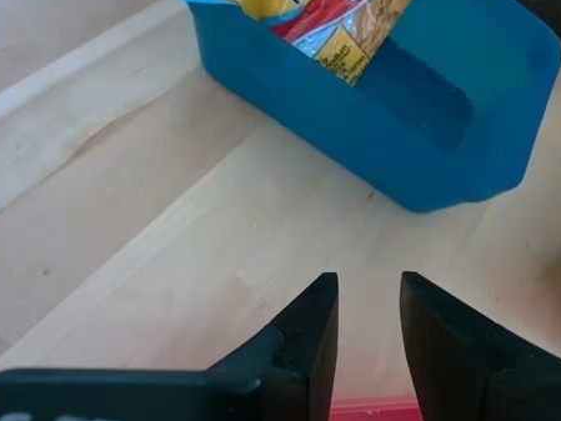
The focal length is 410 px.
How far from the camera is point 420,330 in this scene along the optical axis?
3.26 inches

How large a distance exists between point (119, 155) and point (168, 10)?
9.6 centimetres

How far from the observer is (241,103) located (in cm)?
23.6

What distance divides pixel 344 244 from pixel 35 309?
146mm

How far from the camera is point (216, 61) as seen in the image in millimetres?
218

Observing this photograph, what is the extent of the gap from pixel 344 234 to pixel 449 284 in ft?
0.234

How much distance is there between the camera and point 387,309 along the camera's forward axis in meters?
0.217

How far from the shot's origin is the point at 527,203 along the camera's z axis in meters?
0.263

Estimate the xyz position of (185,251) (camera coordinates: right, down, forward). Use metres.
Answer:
(-0.045, 0.020, 0.204)

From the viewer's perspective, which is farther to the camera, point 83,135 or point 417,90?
point 417,90

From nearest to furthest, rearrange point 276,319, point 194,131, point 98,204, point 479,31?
point 276,319
point 98,204
point 194,131
point 479,31

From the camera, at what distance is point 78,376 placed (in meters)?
0.037

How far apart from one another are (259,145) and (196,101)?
41 mm

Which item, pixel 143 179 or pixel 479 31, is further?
pixel 479 31

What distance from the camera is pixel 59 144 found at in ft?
0.678

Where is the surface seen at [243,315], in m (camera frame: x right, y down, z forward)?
(-0.018, 0.051, 0.200)

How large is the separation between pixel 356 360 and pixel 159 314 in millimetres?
100

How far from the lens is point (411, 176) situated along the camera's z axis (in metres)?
0.207

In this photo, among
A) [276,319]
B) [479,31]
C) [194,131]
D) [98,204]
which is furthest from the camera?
[479,31]

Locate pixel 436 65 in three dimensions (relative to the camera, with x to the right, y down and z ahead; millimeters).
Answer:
(111, -104, 278)

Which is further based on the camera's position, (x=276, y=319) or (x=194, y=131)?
(x=194, y=131)

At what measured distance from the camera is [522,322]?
0.232m

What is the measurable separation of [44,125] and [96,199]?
0.044m
